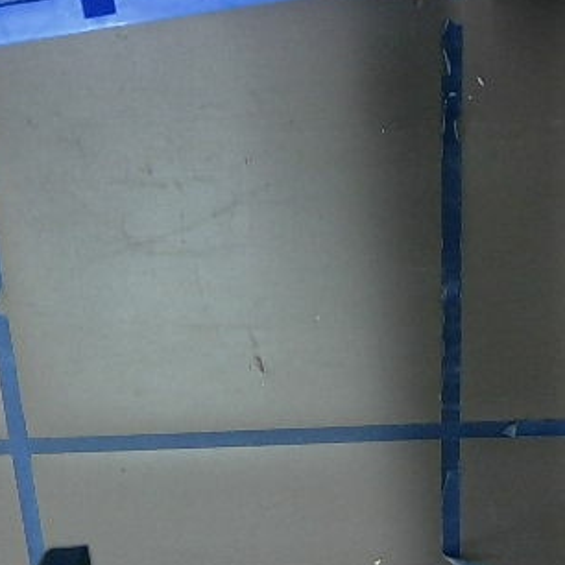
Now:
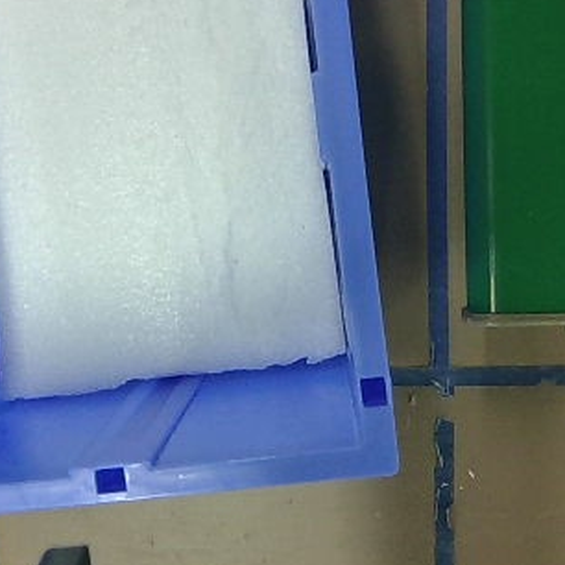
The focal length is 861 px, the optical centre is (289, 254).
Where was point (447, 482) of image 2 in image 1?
[455, 92]
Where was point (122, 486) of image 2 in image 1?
[112, 9]
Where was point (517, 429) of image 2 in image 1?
[530, 29]
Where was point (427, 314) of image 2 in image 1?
out of view
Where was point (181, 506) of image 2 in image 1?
[178, 131]
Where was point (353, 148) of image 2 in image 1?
out of view
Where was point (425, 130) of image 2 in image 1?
out of view
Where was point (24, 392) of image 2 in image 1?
out of view
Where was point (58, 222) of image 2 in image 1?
out of view
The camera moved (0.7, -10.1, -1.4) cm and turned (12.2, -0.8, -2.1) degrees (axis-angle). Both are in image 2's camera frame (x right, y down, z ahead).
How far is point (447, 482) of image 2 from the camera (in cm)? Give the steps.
In image 1: (455, 92)
Lens distortion: small
With the camera's turn undone = (455, 92) rotated by (-12.2, 0.8, 2.1) degrees = (467, 283)
Parallax in y = 283 - 482 = -199 px
Pixels from centre = 283 - 254 = 29 px
Depth = (focal length * move down - pixels from centre * move ahead) / parallax = (861 * (-10.1) - 29 * (-1.4)) / (-199) = (-8696.1 - (-40.6)) / (-199) = -8655.5 / (-199) = 43.5 cm
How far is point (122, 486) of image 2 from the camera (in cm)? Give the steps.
In image 1: (112, 9)
Lens distortion: small
With the camera's turn undone = (112, 9) rotated by (-12.2, 0.8, 2.1) degrees = (136, 193)
Parallax in y = 193 - 486 = -293 px
Pixels from centre = 193 - 254 = -61 px
Depth = (focal length * move down - pixels from centre * move ahead) / parallax = (861 * (-10.1) - (-61) * (-1.4)) / (-293) = (-8696.1 - 85.4) / (-293) = -8781.5 / (-293) = 30.0 cm
